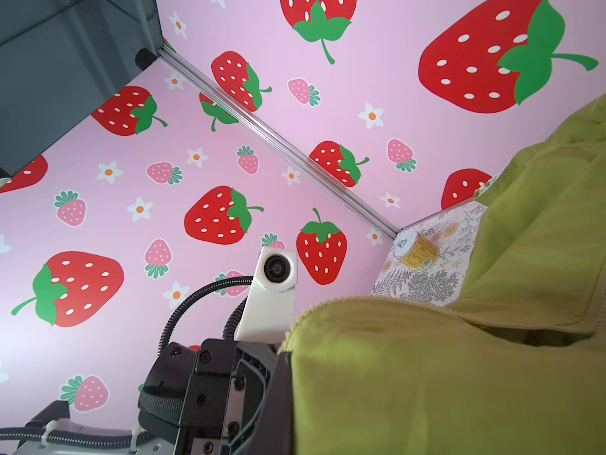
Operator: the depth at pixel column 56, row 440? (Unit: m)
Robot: 0.247 m
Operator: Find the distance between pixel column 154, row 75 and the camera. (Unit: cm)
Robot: 79.3 cm
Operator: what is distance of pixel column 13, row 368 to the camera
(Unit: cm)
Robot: 53.2 cm
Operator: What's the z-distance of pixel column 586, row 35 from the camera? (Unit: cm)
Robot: 33.7 cm
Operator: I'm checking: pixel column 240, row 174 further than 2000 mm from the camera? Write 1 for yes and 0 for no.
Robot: 0
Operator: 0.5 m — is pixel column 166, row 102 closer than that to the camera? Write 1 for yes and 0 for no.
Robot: 0
